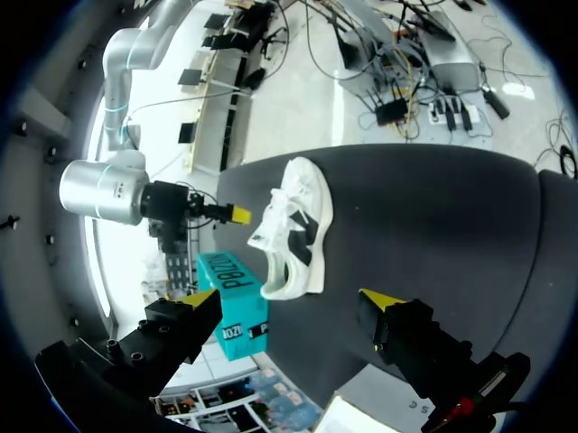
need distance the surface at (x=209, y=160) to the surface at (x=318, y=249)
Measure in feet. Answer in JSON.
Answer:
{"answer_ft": 10.5}
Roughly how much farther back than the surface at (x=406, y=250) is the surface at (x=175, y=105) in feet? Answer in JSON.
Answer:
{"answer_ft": 7.0}
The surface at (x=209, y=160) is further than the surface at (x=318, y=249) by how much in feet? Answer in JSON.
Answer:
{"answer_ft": 8.7}
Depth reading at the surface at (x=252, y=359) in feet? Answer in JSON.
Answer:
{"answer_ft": 8.7}
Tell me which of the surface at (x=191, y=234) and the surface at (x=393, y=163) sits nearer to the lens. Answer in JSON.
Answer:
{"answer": "surface at (x=393, y=163)"}
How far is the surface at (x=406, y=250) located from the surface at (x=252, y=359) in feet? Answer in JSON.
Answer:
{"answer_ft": 11.3}
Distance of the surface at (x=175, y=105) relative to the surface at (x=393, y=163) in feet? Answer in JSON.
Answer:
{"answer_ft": 11.5}
